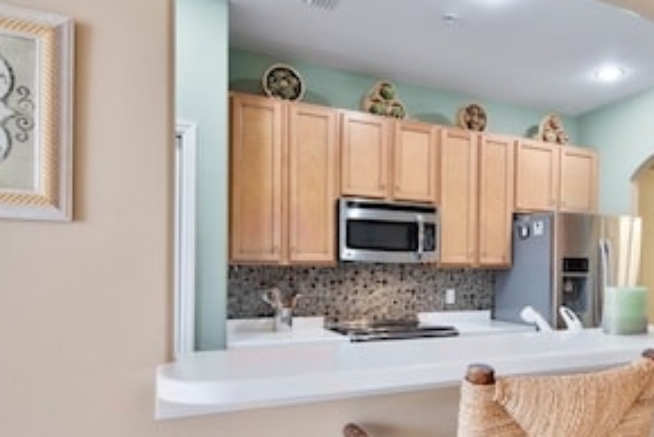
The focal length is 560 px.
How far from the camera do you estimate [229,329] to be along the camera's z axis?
3.75m

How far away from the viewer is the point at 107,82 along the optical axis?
1194 millimetres

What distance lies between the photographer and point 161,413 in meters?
1.14

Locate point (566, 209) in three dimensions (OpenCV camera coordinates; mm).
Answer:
(2032, -80, 4427)

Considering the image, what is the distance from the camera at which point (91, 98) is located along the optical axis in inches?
46.7

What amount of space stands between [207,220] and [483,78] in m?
2.24

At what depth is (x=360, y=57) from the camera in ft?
12.8

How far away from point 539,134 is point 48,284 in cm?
428

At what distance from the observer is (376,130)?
3.96 m

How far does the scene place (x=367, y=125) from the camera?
3937 mm

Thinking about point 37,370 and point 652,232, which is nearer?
point 37,370

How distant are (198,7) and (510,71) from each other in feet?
6.75

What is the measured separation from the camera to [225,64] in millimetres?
3308

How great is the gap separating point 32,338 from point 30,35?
535 millimetres

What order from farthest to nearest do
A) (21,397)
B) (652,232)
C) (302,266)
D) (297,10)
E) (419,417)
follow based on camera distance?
1. (652,232)
2. (302,266)
3. (297,10)
4. (419,417)
5. (21,397)

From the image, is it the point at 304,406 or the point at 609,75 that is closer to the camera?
the point at 304,406

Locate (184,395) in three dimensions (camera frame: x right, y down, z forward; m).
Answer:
(-0.24, 0.32, 1.05)

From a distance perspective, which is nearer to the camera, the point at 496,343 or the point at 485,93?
the point at 496,343

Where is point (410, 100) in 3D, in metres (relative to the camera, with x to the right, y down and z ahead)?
(0.69, -0.89, 4.39)

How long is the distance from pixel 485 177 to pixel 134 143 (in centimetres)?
342

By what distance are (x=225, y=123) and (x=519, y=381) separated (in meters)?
2.68

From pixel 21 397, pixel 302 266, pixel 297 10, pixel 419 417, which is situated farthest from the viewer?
pixel 302 266

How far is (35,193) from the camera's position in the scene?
1126 mm
